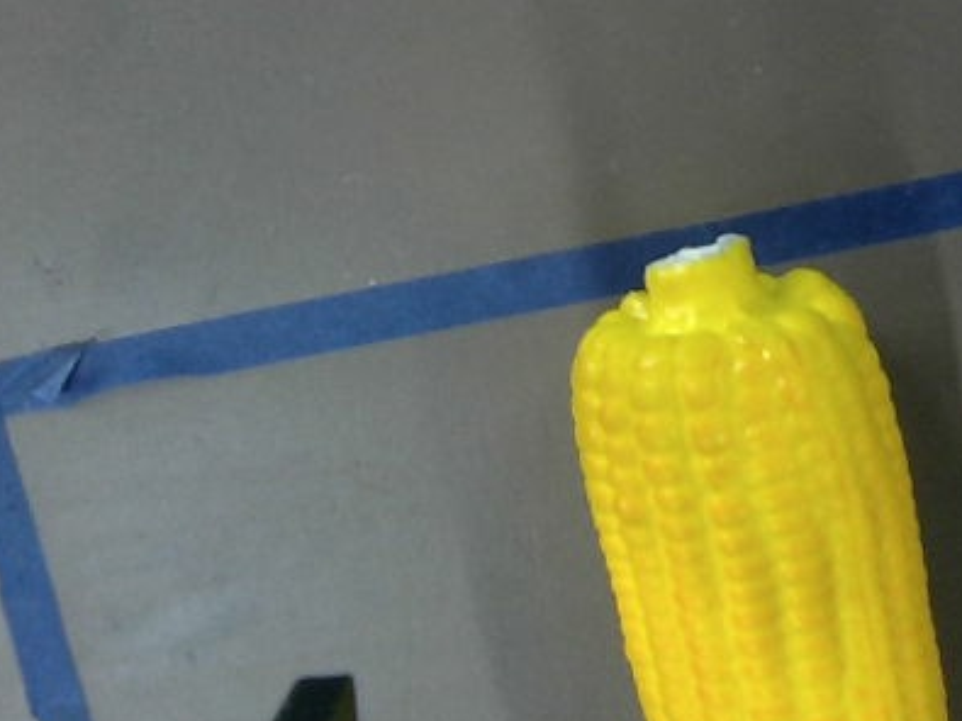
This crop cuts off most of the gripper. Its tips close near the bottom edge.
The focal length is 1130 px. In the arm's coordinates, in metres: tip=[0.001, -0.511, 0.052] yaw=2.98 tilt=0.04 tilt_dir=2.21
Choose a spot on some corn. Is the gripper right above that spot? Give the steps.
Corn: at (744, 466)
Spot straight below the gripper: (688, 657)
Gap right in the picture: about 0.008 m
Gap up in the picture: about 0.031 m
Picture right, in the arm's axes = (cos(yaw), sin(yaw)) = (cos(2.98), sin(2.98)) = (-0.987, 0.161)
Picture up, in the arm's axes = (-sin(yaw), cos(yaw)) = (-0.161, -0.987)
Move = gap right * picture right + gap up * picture up = 0.008 * (-0.987, 0.161) + 0.031 * (-0.161, -0.987) = (-0.013, -0.029) m
Goal = tip + move = (0.001, -0.511) + (-0.013, -0.029) = (-0.012, -0.540) m
Distance to move = sqrt((-0.013)^2 + (-0.029)^2) = 0.032 m
Lined up (within 0.02 m)? 0.032 >= 0.02, so no
